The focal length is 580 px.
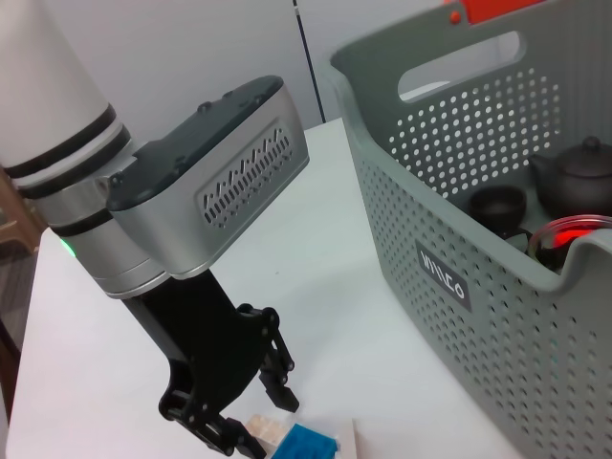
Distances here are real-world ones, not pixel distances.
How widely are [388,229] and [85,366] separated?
290 mm

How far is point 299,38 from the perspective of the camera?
0.91 meters

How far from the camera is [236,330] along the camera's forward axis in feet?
1.06

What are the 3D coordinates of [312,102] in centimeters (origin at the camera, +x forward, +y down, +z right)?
(96.4, -21.7, 0.1)

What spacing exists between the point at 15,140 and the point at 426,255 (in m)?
0.22

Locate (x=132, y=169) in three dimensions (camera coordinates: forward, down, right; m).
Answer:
(0.257, -0.028, -0.079)

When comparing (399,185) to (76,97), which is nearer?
(76,97)

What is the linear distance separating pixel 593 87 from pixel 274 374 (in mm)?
352

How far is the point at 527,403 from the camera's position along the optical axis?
0.950 ft

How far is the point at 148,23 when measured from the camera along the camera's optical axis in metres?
0.84

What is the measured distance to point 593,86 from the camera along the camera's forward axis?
0.48m

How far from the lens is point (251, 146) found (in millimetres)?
264

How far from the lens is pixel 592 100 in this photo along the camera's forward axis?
492 millimetres

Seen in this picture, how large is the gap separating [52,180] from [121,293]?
6.2 centimetres

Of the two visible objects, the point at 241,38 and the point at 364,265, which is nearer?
the point at 364,265

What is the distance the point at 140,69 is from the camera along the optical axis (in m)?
0.87

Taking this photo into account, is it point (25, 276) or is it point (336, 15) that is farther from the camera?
point (25, 276)

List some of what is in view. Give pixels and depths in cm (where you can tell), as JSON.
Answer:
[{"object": "grey-green storage bin", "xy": [449, 191]}, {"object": "black teapot", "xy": [583, 171], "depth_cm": 46.1}, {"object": "small dark teacup", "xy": [497, 205], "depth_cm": 50.5}]
